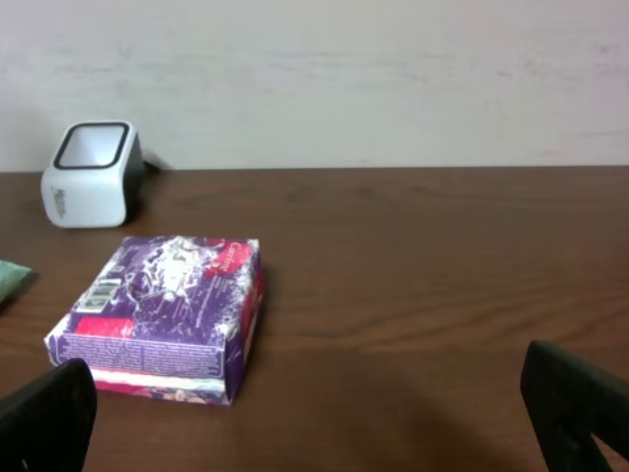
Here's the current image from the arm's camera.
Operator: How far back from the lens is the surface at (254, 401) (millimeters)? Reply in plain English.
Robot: In this image, the depth of the surface at (254, 401) is roughly 278 mm.
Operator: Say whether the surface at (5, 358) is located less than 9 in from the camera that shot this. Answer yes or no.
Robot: no
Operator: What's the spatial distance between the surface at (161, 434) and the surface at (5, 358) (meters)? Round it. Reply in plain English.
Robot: A string stretched from the surface at (161, 434) to the surface at (5, 358) would measure 0.15 m.
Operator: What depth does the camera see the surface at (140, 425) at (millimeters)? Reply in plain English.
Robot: In this image, the depth of the surface at (140, 425) is roughly 261 mm.
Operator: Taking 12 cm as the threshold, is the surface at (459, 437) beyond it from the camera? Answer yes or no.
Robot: yes
